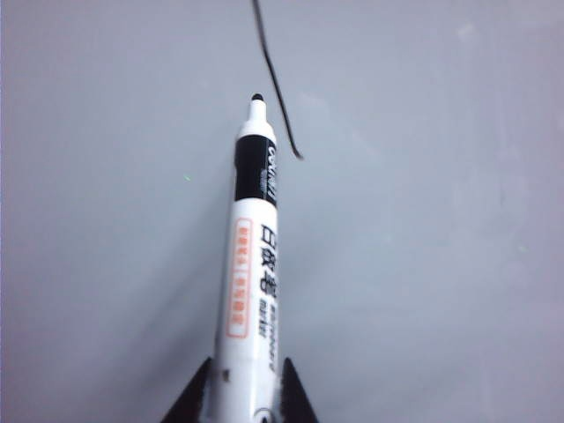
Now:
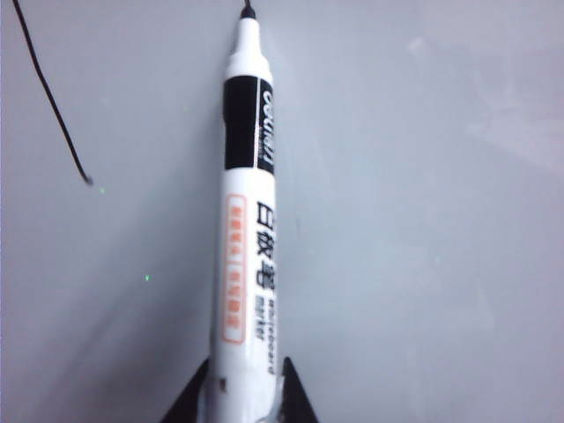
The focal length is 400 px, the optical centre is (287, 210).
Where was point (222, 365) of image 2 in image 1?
moved
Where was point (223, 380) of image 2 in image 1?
on the gripper
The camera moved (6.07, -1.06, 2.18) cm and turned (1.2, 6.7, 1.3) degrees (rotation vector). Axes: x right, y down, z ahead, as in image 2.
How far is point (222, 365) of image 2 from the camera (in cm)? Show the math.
In image 1: it moved, so can't triangulate
Estimated depth ≈ 8.0 cm
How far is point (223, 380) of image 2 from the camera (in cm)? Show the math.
In image 1: it moves with the camera, so can't triangulate
Estimated depth ≈ 8.1 cm
